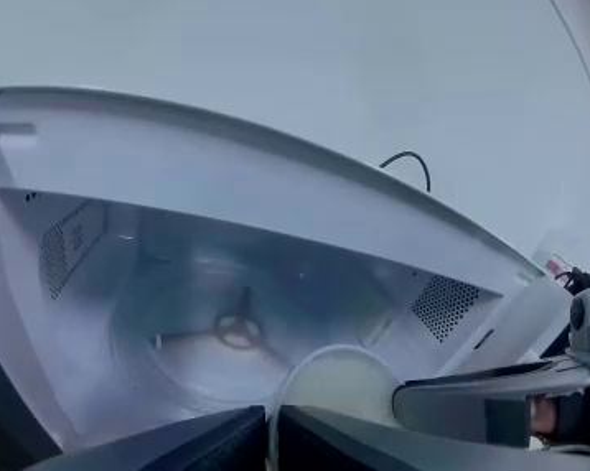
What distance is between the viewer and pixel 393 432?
6.4 centimetres

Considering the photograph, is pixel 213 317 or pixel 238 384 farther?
pixel 213 317

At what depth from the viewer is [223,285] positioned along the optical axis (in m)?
0.318

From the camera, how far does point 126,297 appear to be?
0.733 feet

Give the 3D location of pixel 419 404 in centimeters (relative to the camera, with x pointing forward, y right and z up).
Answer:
(10.3, 6.7, -8.3)

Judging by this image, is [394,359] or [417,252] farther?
[394,359]

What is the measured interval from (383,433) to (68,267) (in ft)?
0.745

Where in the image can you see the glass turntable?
(229, 333)

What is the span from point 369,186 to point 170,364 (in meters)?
0.213

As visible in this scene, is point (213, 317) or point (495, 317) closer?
point (495, 317)

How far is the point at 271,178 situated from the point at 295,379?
99 millimetres

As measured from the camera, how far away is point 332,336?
304 millimetres

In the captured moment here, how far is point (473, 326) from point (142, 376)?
271mm

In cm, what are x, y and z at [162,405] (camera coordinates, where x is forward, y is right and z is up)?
(14.7, -10.3, -13.1)

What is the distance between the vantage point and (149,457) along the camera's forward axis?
1.72 inches

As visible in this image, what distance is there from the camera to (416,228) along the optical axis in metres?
0.096

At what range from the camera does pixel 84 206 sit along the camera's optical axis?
16.7cm

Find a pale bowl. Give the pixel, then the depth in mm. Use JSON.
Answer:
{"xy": [335, 384], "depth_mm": 123}

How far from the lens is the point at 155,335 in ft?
0.669
